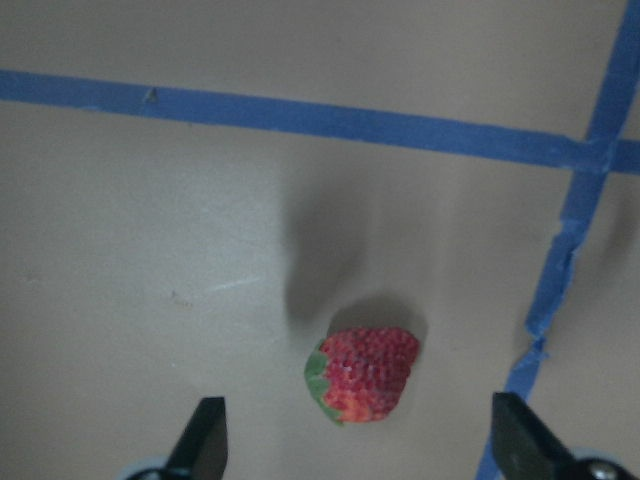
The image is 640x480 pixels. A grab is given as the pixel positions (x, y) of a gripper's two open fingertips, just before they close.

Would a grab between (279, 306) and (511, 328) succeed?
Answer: No

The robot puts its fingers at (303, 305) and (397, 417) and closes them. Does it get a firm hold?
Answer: Yes

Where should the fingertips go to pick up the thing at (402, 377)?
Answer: [[325, 429], [401, 277]]

